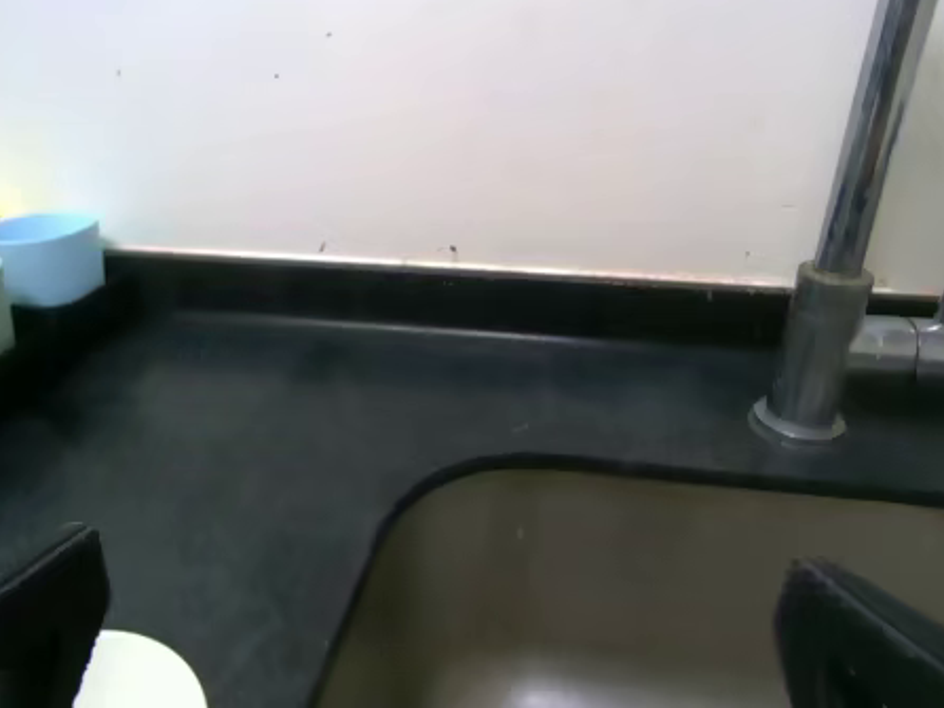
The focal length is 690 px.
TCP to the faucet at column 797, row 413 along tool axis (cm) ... 24
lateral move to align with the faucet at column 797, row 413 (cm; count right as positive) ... 19
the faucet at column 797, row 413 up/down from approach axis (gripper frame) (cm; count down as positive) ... 14
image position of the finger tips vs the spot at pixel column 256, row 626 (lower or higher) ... higher
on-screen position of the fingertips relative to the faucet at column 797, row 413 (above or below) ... below
